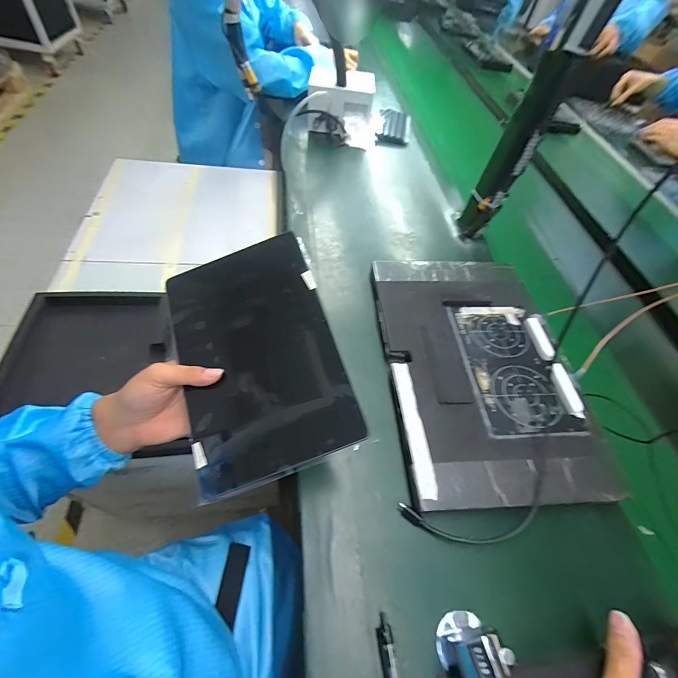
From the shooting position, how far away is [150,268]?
692 mm

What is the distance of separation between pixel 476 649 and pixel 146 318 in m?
0.62

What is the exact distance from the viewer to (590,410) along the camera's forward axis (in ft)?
1.47

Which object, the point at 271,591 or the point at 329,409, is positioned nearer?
the point at 329,409

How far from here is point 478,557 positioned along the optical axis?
36.3cm

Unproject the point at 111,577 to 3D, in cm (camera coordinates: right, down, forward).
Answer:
(-21.5, 22.4, 32.1)

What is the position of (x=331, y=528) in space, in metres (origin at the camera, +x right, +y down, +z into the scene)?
(-0.008, 0.204, 0.366)

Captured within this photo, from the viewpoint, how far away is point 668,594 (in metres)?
0.36

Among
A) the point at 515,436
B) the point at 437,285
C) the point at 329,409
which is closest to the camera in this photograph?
the point at 329,409

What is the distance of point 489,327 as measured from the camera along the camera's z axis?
0.52 meters

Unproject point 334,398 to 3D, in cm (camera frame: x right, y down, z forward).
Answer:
(-0.5, 5.7, 32.9)

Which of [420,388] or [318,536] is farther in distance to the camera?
[420,388]

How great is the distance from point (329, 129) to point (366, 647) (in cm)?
97.7

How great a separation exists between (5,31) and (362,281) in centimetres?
245.3

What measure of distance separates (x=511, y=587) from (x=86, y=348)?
0.66 meters

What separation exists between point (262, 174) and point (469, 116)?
114.7 cm

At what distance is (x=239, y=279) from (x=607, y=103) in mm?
1580

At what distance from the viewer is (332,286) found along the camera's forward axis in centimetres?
57.4

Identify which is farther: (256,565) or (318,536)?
(256,565)

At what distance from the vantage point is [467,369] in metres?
0.47

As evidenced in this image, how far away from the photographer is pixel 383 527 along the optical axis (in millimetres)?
373

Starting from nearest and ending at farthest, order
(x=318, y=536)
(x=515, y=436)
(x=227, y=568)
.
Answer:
1. (x=318, y=536)
2. (x=515, y=436)
3. (x=227, y=568)

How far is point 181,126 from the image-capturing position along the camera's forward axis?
1.02 meters
